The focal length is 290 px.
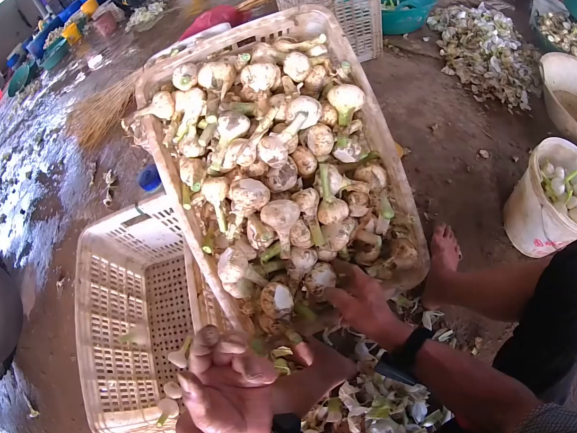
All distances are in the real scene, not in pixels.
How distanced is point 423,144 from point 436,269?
43.3 cm

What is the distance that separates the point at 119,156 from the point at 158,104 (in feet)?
3.315

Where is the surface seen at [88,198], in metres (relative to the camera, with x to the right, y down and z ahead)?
(-0.947, -0.080, 1.129)

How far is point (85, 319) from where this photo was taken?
537mm

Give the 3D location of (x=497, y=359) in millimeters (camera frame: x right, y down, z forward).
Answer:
(361, 255, 363)

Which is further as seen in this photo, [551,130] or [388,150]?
[551,130]

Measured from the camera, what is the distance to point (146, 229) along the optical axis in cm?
69.2

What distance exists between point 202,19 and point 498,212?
139.1 cm

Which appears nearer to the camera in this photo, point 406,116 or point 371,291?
point 371,291

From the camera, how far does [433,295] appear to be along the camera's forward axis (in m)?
0.617

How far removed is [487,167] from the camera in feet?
2.567

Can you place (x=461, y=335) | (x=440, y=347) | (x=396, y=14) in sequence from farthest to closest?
(x=396, y=14), (x=461, y=335), (x=440, y=347)

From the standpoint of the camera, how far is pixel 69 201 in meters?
1.168

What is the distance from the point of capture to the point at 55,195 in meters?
1.227

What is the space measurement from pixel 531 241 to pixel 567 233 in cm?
14.3

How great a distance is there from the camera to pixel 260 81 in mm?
395

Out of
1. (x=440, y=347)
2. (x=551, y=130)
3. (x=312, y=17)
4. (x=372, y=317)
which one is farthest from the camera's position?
(x=551, y=130)

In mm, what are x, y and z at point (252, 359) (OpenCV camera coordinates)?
(-33, 126, 233)

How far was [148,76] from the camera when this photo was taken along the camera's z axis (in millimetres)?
395

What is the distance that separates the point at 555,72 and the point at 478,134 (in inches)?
26.40

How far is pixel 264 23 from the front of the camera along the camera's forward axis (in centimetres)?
40.1

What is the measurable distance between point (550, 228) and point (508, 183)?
0.300 metres

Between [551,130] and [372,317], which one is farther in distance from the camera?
[551,130]
